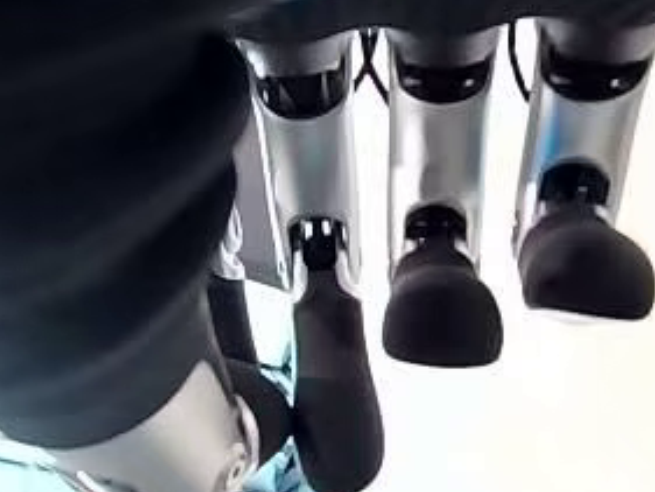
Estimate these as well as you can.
The depth of the spot at pixel (297,262) is 17.2cm.
Out of the spot at pixel (339,89) and the spot at pixel (628,451), closest to the camera is the spot at pixel (339,89).
As far as I can tell, the spot at pixel (455,78) is 14.8cm from the camera.
The camera is separated from the spot at pixel (630,122) by 14.7cm.
